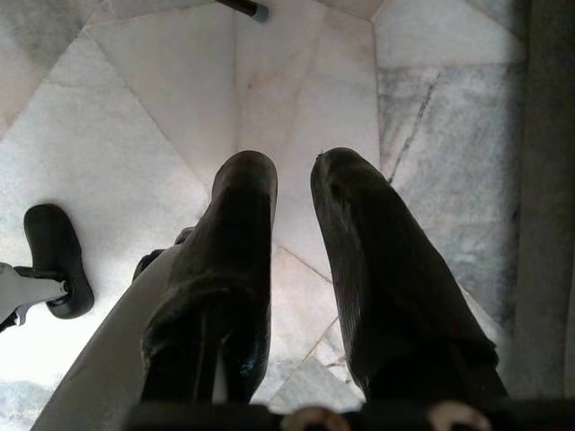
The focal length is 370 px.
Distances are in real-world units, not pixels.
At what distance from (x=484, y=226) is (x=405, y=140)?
0.23 meters

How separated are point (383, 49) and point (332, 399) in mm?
654

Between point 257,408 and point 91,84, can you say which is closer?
point 257,408

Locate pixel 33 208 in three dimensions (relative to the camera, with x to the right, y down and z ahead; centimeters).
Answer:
(-41.9, -0.1, 59.7)

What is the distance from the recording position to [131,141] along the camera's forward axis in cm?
60.8

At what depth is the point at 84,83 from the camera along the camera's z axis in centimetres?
59.8

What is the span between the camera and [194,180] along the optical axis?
618 mm

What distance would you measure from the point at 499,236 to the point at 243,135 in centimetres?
52.0

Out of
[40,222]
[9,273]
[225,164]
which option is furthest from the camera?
[40,222]

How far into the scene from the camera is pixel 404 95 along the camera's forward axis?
652 millimetres

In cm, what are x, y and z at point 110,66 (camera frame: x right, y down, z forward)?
(-29.3, -23.5, 60.0)

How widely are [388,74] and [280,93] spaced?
19.5 centimetres

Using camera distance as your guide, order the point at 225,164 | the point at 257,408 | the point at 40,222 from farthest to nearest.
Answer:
the point at 40,222 > the point at 225,164 > the point at 257,408

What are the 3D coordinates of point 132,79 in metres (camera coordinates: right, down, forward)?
(-0.259, -0.215, 0.604)

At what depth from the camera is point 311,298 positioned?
67.5cm

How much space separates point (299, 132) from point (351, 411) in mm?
595

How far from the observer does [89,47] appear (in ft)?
1.96

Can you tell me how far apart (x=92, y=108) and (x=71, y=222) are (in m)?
0.19

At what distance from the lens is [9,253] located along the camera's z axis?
60.2cm

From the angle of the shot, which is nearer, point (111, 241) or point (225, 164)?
point (225, 164)

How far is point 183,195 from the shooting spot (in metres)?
0.62

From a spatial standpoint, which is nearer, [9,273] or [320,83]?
[9,273]

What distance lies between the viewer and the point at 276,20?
0.62 meters
